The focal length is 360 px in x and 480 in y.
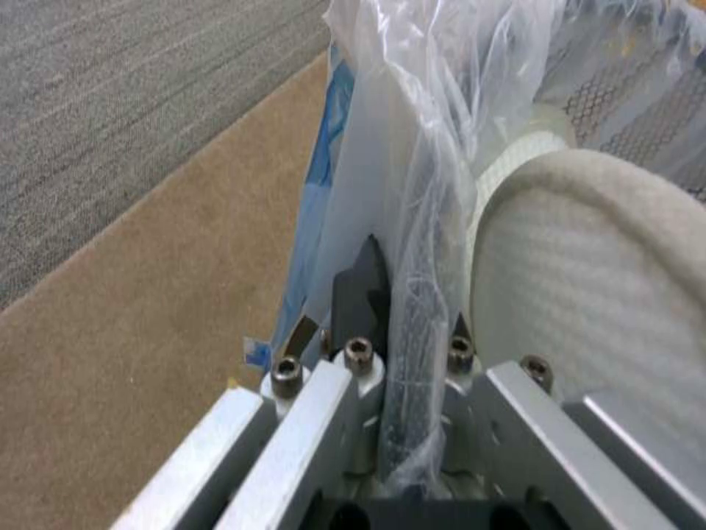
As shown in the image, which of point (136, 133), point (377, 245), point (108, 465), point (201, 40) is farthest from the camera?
point (201, 40)

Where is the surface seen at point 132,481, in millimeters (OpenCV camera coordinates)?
(-249, 181, 403)

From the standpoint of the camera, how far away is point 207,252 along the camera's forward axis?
21.54 inches

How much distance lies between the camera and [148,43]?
2.177 feet

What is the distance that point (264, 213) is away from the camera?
2.011ft

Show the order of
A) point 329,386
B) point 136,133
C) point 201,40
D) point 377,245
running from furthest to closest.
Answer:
1. point 201,40
2. point 136,133
3. point 377,245
4. point 329,386

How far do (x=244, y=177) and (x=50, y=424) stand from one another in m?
0.37

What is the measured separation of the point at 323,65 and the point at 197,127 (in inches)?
13.02

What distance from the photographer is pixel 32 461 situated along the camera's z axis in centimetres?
37.9

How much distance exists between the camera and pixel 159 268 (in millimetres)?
509

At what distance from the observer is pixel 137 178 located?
553 mm

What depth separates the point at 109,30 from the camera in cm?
64.0

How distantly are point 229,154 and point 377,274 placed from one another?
0.58 m

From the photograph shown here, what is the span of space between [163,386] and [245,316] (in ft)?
0.41

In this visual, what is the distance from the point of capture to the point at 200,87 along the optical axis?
67.1 cm

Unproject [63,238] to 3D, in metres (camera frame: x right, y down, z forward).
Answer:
(-0.388, -0.030, 0.480)

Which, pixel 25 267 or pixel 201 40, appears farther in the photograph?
pixel 201 40

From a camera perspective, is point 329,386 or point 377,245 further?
point 377,245

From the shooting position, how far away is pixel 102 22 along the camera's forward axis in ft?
2.10

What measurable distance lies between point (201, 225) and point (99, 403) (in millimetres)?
227

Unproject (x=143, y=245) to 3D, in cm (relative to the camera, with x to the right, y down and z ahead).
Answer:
(-29.9, -2.4, 51.3)

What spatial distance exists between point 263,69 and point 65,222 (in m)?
0.43
